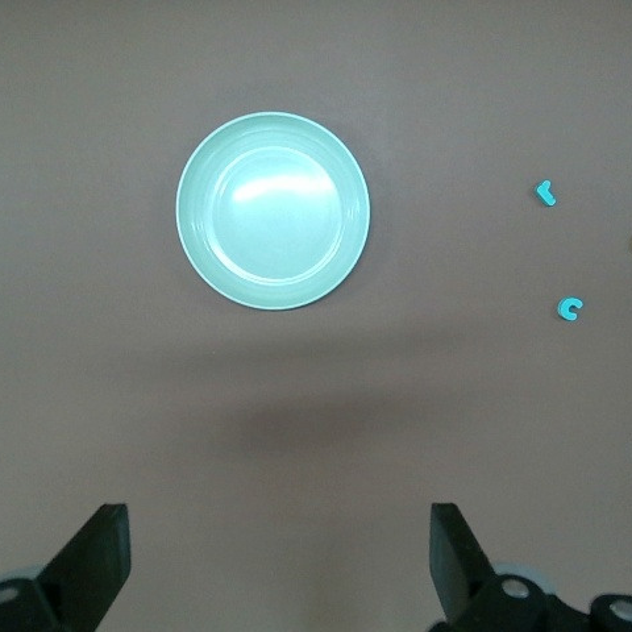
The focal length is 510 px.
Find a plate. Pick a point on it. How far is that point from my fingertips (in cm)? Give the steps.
Where the fingertips would meet: at (281, 514), depth ≈ 16.4 cm
Plate: at (273, 191), depth ≈ 53.4 cm
Ahead = object depth - fingertip depth = 53.4 - 16.4 = 37.0 cm
Right of the fingertips ≈ -3.2 cm
Down from the fingertips ≈ -19.8 cm
Total distance = √(ahead² + right² + down²) = √(37.0² + (-3.2)² + (-19.8)²) = 42.1 cm
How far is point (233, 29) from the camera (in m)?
0.51
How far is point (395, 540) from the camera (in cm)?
60.3
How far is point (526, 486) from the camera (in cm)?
59.2
